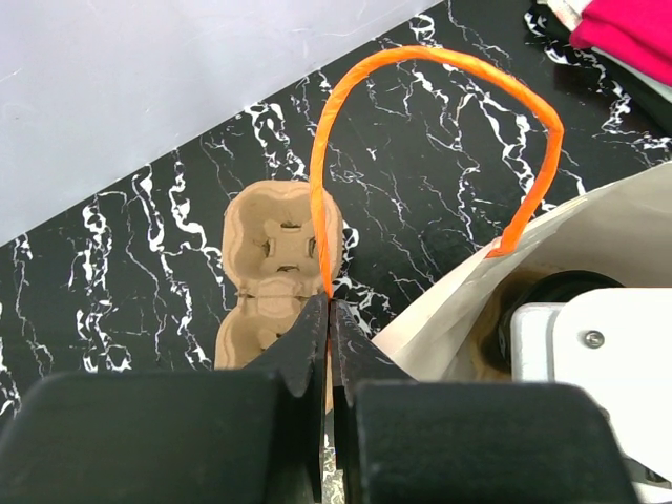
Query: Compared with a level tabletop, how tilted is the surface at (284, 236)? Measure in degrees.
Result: About 6°
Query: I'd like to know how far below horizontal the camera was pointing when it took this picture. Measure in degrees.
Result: About 73°
